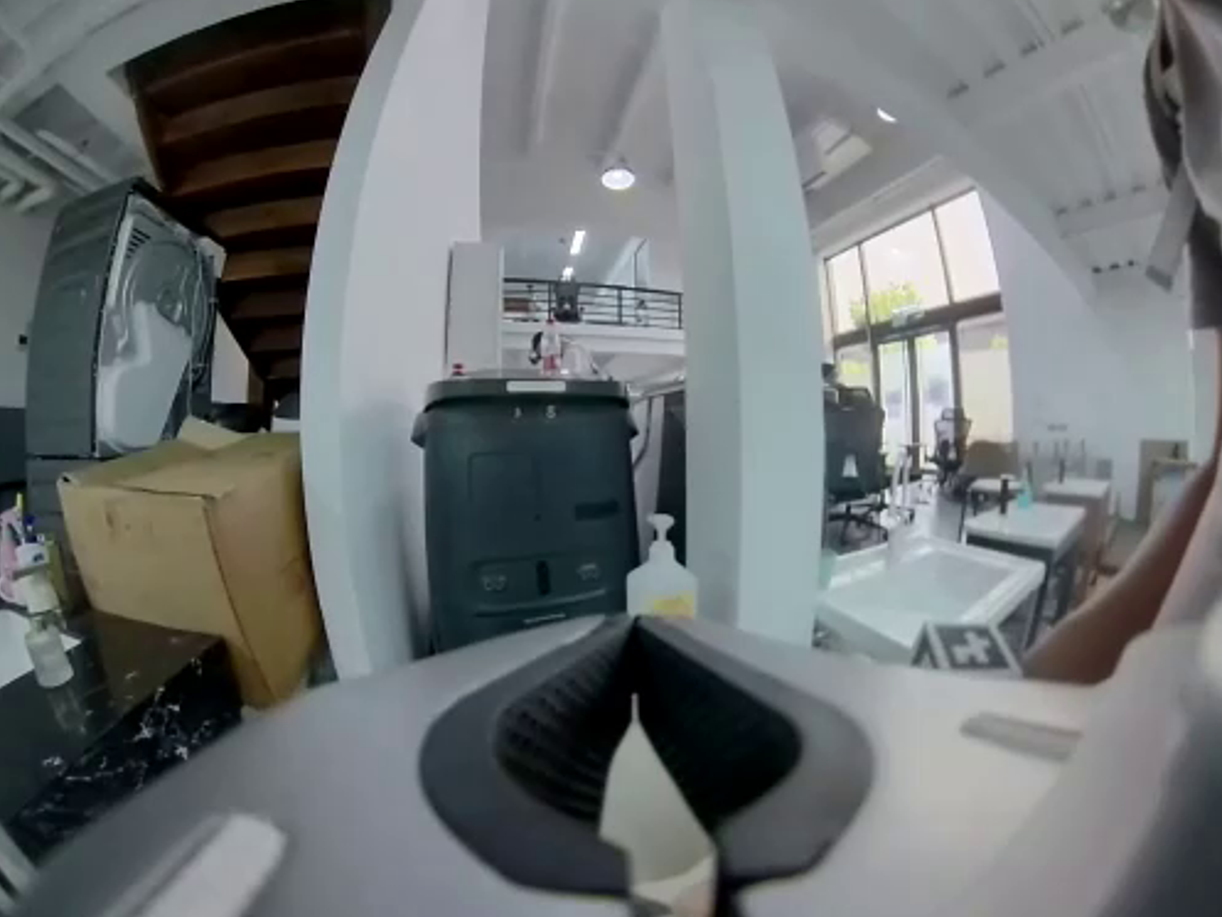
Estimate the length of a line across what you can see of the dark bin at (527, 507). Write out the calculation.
Physical size ~ 54.8 cm
Edges: (423, 514), (636, 497)
Apparent size = sqrt((636 - 423)**2 + (514 - 497)**2) = 214 px
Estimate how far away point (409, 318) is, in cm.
113.3
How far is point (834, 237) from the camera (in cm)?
587.4
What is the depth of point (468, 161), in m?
2.028
